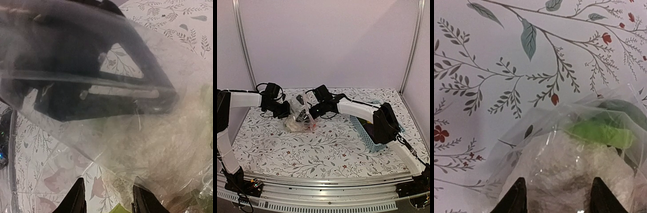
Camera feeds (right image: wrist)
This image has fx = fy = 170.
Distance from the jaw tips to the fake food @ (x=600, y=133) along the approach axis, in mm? approx. 29 mm
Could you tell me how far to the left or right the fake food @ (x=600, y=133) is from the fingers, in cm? right by 2.8 cm
